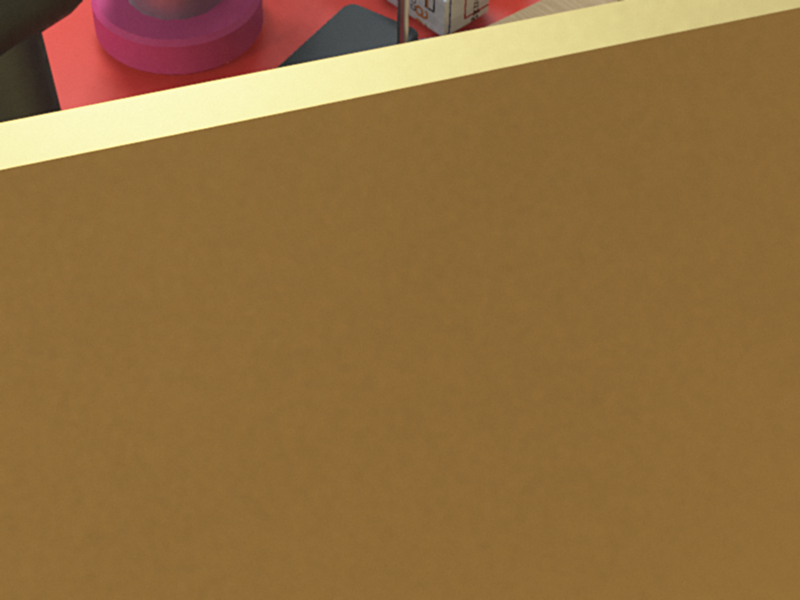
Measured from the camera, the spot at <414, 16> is 1.42 m away.
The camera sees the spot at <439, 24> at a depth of 1.40 m.
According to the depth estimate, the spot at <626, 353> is 0.66 m from the camera.
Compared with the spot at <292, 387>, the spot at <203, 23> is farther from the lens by 0.75 m.
